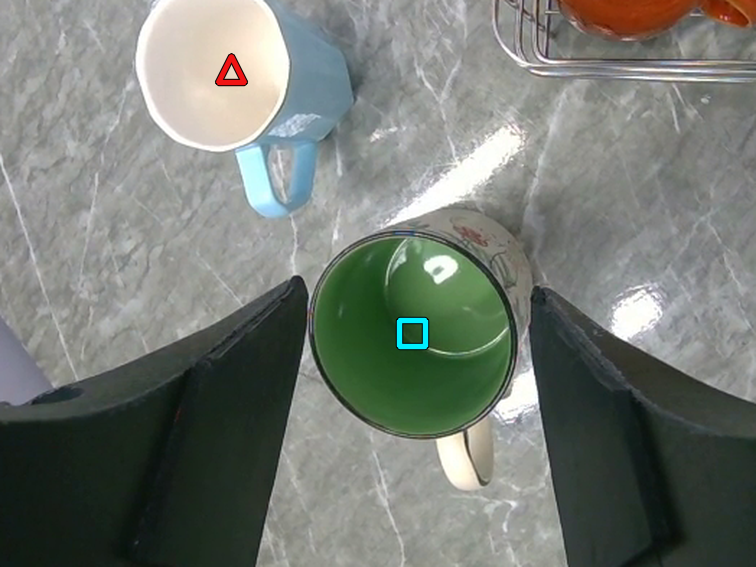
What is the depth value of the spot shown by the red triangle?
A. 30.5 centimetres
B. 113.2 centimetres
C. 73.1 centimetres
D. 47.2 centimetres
A. 30.5 centimetres

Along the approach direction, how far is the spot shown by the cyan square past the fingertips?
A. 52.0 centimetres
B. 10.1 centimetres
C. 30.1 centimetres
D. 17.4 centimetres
B. 10.1 centimetres

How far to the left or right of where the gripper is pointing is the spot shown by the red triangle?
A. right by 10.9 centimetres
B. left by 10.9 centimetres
B. left by 10.9 centimetres

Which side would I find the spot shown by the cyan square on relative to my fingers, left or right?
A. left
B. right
A. left

